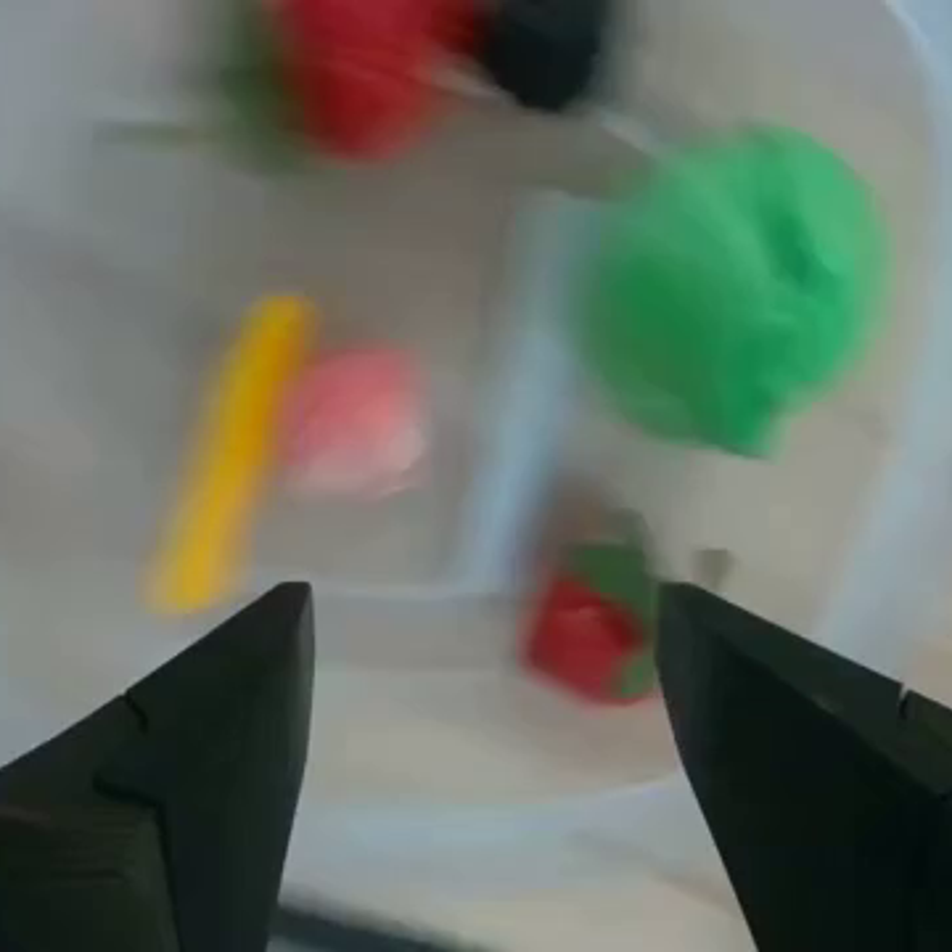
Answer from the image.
Suppose a robot drags the green ball a little to the right. Relative to the image, is that away from the centre or toward the centre?
away from the centre
To fix the centring error on the green ball, should the camera be rotated right or left?
right
